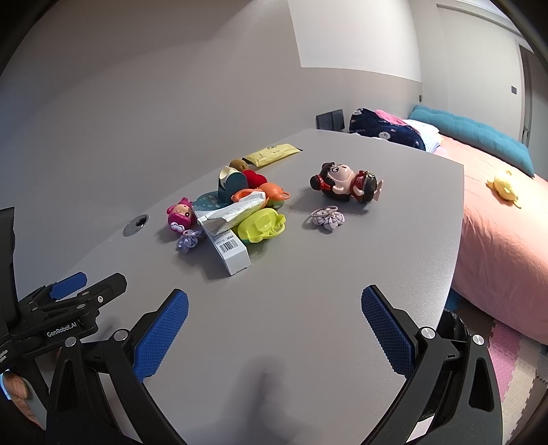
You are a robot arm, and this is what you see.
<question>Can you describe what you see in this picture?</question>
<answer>A grey table holds a pile of small toys, scrunchies and packages, with a pink-covered bed behind it and gripper fingers in the foreground.</answer>
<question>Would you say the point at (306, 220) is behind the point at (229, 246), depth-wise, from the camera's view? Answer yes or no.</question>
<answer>yes</answer>
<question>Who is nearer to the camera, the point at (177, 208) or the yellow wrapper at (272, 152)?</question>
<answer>the point at (177, 208)</answer>
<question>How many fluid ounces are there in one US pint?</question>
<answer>16 fluid ounces</answer>
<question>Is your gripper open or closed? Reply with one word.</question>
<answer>Open</answer>
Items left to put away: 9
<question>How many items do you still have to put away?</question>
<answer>9 items</answer>
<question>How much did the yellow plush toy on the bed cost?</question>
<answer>I can't tell from the photo.</answer>
